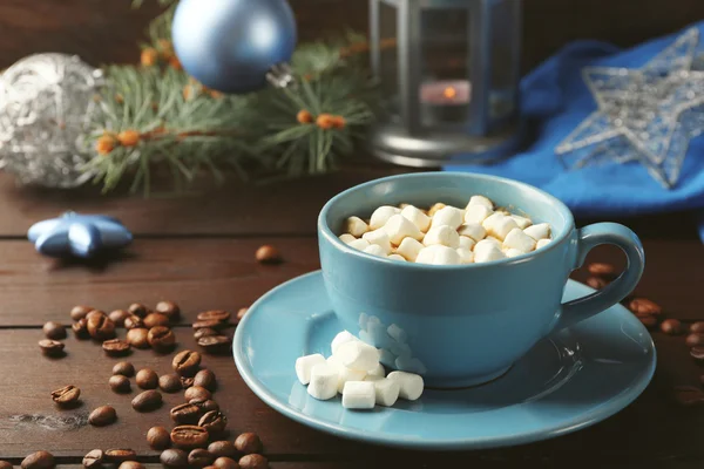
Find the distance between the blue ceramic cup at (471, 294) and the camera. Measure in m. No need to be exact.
0.55 meters
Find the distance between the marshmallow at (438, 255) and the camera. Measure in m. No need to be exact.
0.56 meters
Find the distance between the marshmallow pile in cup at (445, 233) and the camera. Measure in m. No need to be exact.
0.58 meters
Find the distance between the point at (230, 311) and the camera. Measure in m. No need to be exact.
0.68 meters
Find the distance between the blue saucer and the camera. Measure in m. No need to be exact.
0.55 meters
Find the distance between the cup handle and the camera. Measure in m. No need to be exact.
0.59 meters
